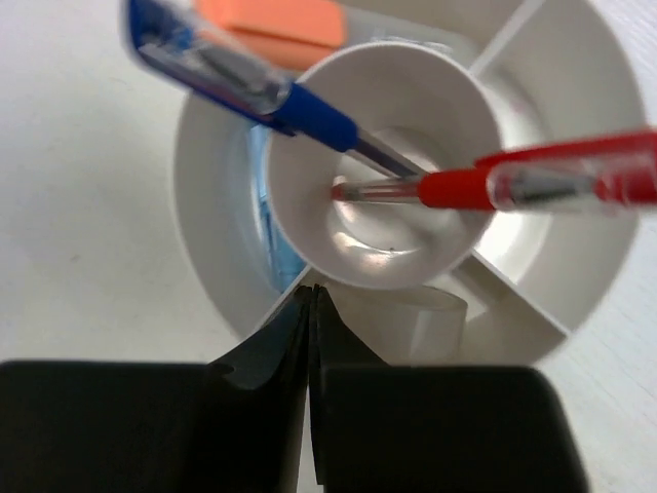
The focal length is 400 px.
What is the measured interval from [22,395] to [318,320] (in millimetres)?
78

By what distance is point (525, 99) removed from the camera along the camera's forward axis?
0.647 feet

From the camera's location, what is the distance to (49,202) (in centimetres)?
26.6

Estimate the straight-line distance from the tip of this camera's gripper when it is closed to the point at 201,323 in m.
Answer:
0.126

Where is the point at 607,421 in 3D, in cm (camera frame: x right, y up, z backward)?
(14.4, -8.7, -20.5)

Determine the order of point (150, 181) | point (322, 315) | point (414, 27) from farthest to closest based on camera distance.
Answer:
point (150, 181), point (414, 27), point (322, 315)

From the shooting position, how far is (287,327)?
0.102 meters

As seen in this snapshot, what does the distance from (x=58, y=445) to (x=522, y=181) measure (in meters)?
0.077

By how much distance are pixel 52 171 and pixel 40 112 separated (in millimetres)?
39

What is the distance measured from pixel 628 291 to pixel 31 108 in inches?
14.57

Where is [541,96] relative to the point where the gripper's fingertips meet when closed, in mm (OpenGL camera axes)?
(106, 90, -37)

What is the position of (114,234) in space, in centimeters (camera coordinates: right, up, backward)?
(-13.8, 1.2, -25.7)

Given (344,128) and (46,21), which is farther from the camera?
(46,21)

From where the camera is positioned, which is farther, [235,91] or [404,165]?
[404,165]

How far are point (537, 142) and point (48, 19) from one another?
0.303m

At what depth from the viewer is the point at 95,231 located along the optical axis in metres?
0.260

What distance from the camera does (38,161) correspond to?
0.265 meters

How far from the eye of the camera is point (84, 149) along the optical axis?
0.257 meters

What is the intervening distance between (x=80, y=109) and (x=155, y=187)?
0.240 ft

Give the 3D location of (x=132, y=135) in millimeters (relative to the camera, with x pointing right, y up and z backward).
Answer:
(-122, 73, -248)

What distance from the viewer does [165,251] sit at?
250 mm

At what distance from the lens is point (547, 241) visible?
0.657 ft

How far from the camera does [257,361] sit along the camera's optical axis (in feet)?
0.263

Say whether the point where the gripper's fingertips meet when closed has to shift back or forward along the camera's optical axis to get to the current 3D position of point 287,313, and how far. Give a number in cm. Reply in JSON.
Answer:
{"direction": "back", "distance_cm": 3.7}

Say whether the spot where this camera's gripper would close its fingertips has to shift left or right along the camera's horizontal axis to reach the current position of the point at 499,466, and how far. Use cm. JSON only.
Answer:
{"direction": "right", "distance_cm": 1.9}

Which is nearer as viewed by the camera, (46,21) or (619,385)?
(619,385)

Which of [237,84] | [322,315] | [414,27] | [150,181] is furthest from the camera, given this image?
[150,181]
